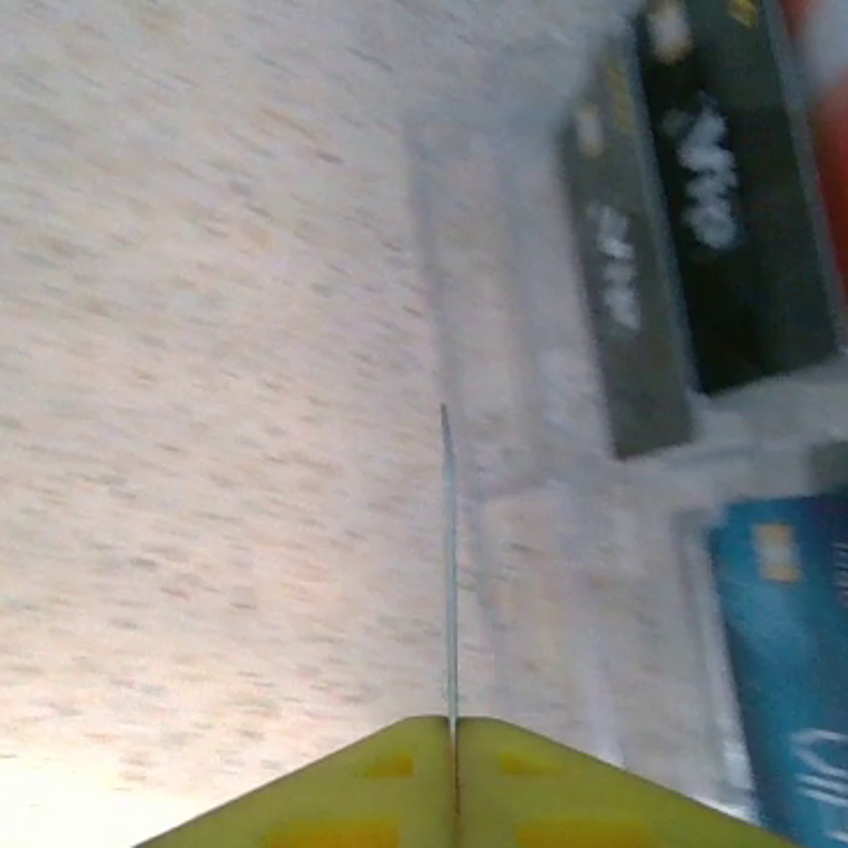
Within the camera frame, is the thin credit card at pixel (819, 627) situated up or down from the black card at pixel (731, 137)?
Down.
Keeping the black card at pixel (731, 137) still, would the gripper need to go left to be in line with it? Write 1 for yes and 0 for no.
0
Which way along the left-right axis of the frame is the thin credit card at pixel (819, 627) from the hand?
Right.
